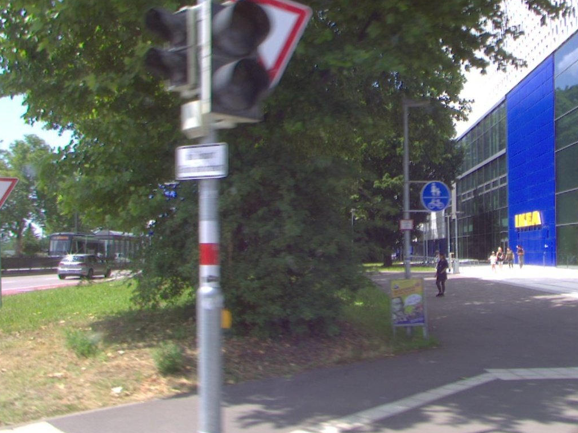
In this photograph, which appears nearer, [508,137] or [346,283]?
[346,283]

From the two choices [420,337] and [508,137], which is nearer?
[420,337]

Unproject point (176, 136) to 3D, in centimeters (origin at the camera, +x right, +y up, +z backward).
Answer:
(-170, 118, -915)

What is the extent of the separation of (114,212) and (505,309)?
11.3m

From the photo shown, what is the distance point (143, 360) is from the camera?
743cm

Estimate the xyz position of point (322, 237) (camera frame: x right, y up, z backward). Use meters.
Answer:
(0.58, -0.34, -9.36)

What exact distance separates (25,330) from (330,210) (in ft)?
18.3

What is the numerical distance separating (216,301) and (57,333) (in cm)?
252

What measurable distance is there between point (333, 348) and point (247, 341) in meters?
1.40

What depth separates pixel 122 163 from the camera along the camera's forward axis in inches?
402

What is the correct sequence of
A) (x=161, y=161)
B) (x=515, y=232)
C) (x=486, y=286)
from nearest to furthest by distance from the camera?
(x=161, y=161), (x=486, y=286), (x=515, y=232)

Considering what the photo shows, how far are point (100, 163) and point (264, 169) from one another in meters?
2.71

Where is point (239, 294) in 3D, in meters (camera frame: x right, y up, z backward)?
(-0.70, -1.11, -8.35)

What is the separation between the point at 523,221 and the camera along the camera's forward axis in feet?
146

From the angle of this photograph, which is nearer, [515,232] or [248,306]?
[248,306]

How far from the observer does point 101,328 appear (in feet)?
31.3

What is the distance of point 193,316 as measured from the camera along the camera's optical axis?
389 inches

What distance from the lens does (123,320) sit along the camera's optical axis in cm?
1027

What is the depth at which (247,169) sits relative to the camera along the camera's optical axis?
30.2ft

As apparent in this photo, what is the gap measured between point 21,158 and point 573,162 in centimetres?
7359

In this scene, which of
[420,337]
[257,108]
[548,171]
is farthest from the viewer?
[548,171]

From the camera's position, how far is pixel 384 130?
941 centimetres

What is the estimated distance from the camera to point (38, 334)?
971 centimetres
